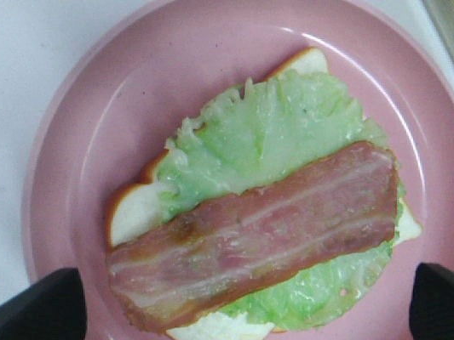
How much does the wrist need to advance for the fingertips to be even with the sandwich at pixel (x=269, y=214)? About 6 cm
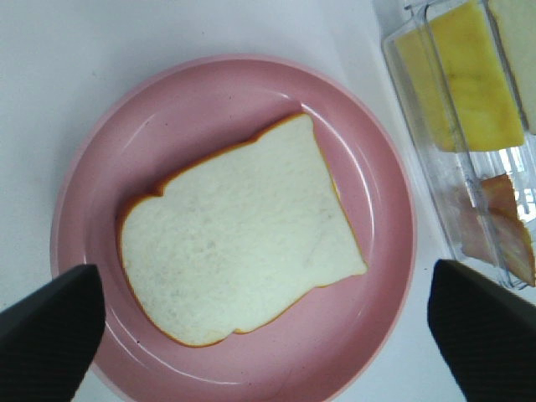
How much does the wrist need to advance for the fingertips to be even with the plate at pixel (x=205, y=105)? About 14 cm
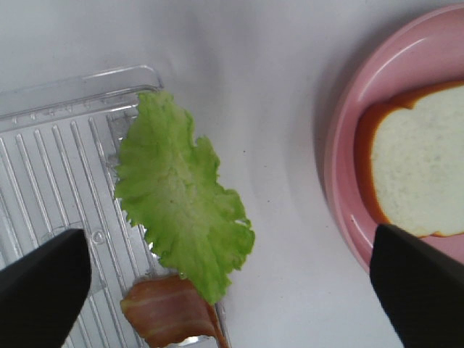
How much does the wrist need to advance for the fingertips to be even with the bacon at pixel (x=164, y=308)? About 9 cm
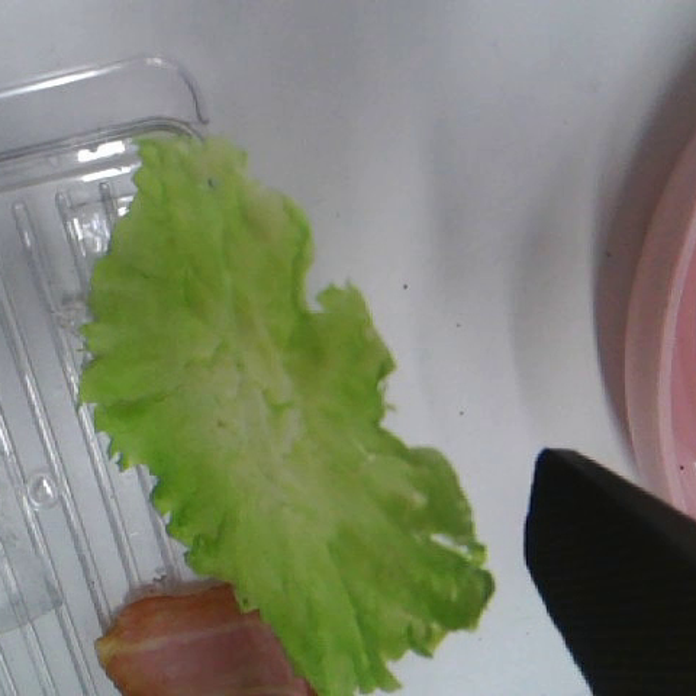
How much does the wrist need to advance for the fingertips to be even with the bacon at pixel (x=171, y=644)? About 6 cm
